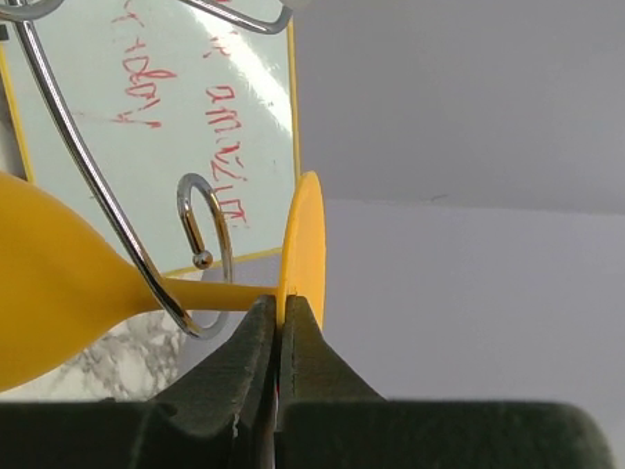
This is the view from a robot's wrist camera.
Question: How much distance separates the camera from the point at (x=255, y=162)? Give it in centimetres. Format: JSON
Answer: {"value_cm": 60.0}

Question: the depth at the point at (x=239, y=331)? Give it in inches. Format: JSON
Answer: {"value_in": 4.5}

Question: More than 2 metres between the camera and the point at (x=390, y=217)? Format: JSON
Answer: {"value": false}

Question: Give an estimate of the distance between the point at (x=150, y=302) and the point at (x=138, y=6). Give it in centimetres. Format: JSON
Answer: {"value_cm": 42.4}

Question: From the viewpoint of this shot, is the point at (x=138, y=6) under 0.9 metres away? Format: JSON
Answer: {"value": true}

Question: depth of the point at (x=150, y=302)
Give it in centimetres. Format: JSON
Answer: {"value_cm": 16.3}

